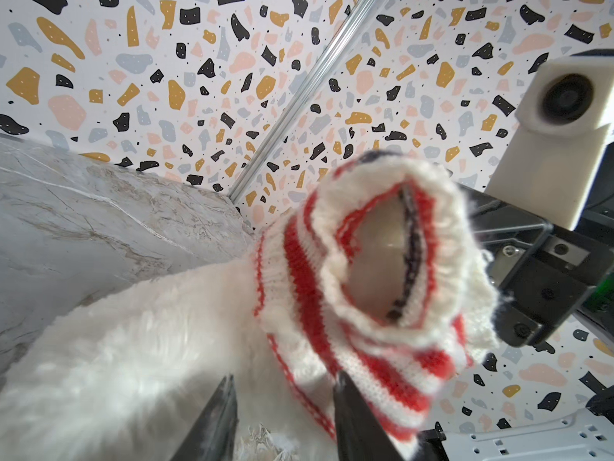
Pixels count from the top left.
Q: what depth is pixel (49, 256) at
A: Roughly 12.1 inches.
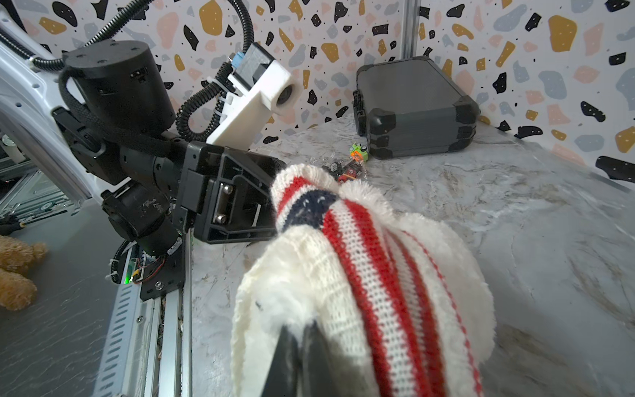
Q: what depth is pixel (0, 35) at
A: Roughly 9.2 inches.
